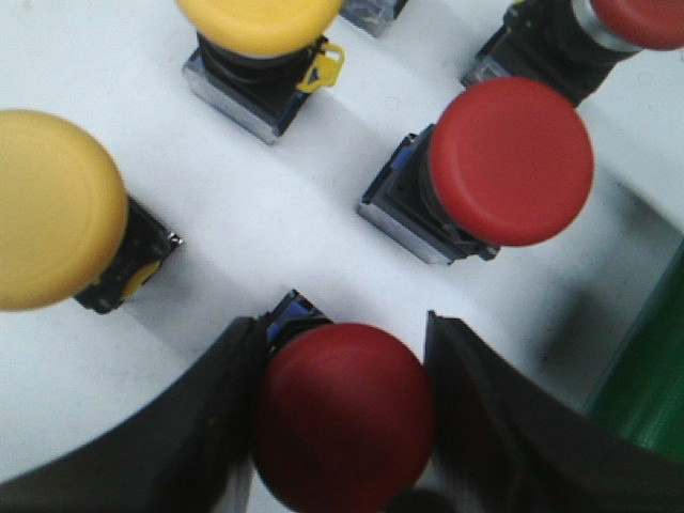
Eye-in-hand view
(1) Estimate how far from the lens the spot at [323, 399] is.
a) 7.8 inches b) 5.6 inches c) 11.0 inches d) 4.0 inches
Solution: d
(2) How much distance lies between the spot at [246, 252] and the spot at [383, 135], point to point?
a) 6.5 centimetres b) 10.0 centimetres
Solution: a
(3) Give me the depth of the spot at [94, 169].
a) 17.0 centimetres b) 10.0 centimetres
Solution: b
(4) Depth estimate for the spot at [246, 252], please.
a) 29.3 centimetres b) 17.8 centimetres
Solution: b
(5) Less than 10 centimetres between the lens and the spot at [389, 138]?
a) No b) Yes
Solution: a
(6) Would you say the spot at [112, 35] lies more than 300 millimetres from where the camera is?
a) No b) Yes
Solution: a
